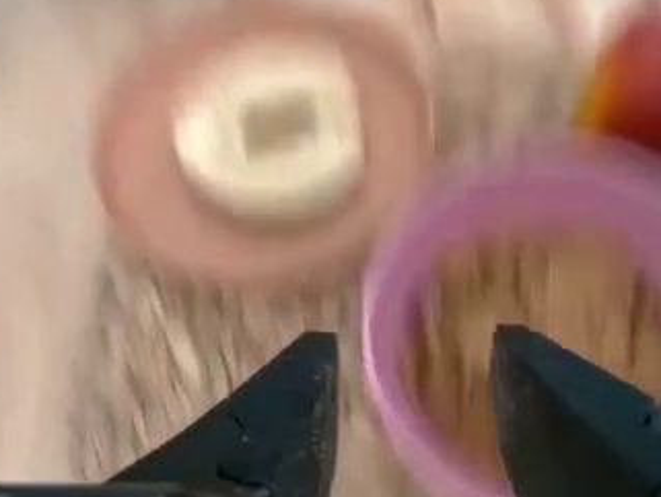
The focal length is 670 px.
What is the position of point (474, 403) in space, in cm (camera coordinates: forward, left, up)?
(28.1, -6.1, -6.5)

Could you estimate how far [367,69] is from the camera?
1.234ft

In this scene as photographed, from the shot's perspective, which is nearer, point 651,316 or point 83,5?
point 651,316

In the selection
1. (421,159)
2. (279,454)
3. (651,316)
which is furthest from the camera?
(421,159)

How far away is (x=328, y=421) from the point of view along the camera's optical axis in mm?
88

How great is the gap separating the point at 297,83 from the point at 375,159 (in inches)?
2.30

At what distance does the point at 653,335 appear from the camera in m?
0.274

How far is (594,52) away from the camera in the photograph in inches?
14.91

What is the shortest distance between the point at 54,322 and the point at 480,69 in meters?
0.272

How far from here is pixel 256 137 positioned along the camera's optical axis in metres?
0.345

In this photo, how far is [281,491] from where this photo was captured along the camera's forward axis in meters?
0.062

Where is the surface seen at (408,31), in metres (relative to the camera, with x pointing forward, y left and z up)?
(0.400, -0.048, 0.132)

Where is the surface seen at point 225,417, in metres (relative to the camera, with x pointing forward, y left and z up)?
(0.072, 0.011, -0.018)

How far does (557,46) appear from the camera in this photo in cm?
38.3

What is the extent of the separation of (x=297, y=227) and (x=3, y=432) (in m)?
0.173

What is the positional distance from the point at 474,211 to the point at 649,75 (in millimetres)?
95

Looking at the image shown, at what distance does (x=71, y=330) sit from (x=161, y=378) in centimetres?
5.7

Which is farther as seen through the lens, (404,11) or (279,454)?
(404,11)

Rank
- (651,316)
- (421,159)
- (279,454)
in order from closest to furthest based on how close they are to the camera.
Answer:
1. (279,454)
2. (651,316)
3. (421,159)

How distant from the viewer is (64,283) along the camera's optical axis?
357mm

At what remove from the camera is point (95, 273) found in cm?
35.7

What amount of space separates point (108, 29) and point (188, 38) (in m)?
0.073

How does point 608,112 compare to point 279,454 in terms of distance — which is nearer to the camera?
point 279,454
